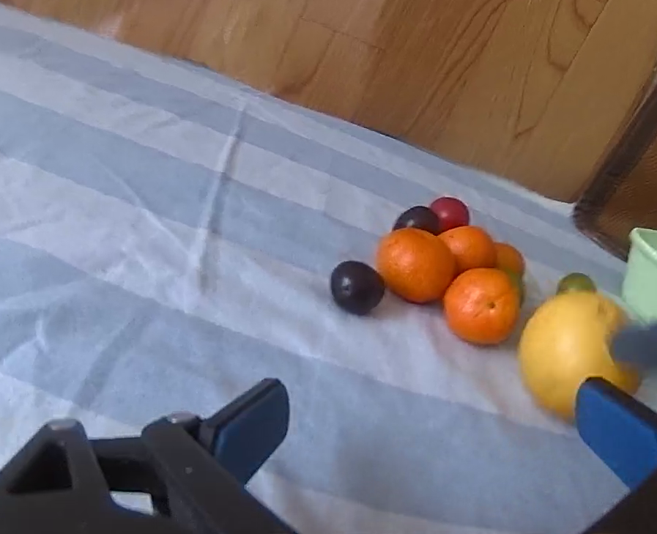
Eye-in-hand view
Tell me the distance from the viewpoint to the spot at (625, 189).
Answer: About 55.2 cm.
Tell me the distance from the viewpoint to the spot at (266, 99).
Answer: About 47.6 cm.
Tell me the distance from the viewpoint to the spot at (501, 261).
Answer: About 31.7 cm.
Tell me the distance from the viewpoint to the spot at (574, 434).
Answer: About 24.1 cm.
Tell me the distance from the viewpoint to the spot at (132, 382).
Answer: About 17.9 cm.
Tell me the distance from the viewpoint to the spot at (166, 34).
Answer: About 47.5 cm.
